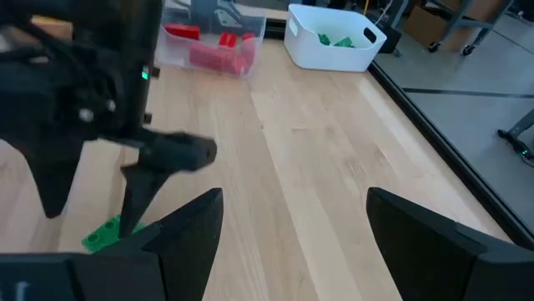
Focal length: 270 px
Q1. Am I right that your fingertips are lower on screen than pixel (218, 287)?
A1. no

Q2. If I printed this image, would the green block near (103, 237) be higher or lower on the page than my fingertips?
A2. lower

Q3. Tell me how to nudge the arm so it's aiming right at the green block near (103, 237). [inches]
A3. 6.5 inches to the left and 4.2 inches down

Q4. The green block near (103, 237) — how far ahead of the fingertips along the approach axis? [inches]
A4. 4.3 inches

